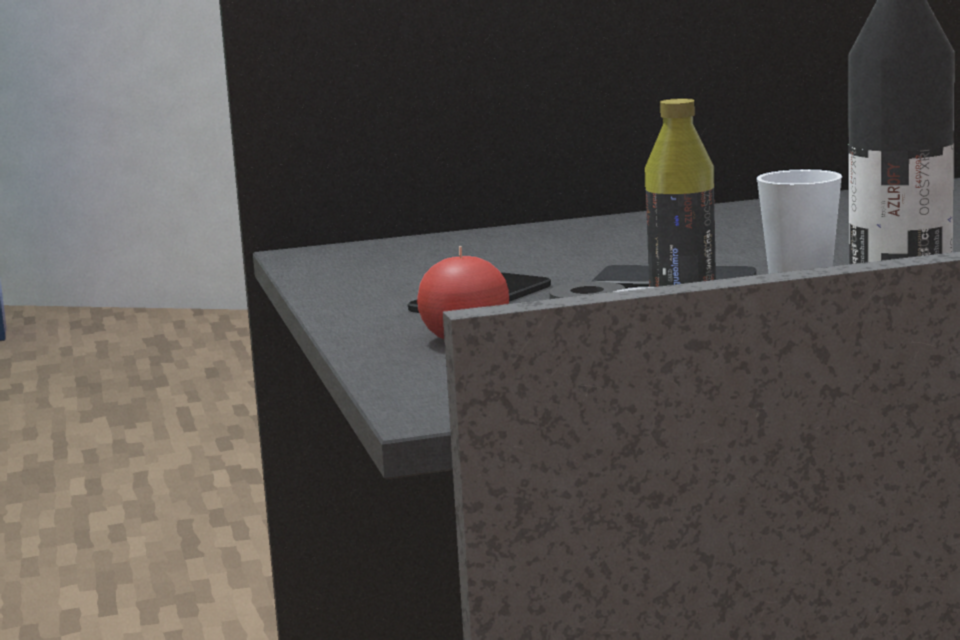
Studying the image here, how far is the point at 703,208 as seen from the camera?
152.4 centimetres

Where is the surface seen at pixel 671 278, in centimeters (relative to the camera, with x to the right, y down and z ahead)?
(17.3, -3.7, 153.6)

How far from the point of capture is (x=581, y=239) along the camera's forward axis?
1.927 m

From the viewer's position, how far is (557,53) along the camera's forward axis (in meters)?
2.001

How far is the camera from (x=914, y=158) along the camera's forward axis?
143.2 centimetres

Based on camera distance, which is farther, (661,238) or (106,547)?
(106,547)

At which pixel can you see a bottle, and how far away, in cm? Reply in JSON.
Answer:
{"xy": [680, 202], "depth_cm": 151.7}

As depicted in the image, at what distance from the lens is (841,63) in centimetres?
209.4

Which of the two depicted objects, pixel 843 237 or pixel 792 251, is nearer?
pixel 792 251

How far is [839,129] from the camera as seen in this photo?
2.113 metres

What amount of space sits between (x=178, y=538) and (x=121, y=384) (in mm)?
1125

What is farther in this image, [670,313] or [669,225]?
[669,225]

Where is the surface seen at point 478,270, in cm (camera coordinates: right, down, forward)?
(-0.1, -4.3, 148.1)

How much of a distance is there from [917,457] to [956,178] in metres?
1.232

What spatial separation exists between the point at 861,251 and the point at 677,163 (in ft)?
0.584

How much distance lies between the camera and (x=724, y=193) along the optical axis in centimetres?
209.3

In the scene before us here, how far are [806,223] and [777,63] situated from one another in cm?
57.3

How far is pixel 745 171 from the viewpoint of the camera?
2094 millimetres
